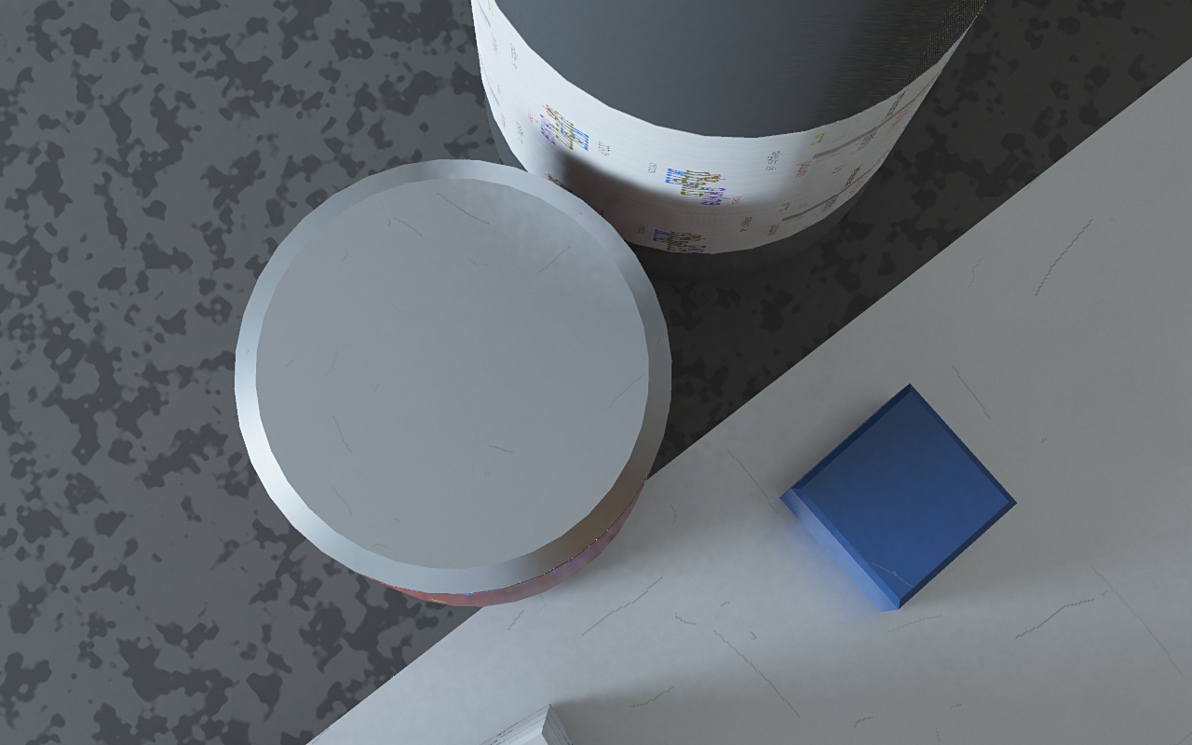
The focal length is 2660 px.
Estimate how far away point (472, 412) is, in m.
0.45
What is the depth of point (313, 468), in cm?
44.3
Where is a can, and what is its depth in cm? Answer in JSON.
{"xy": [454, 381], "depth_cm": 44.5}
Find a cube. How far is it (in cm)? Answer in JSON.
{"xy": [898, 500], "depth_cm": 52.2}
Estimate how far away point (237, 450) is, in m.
0.55
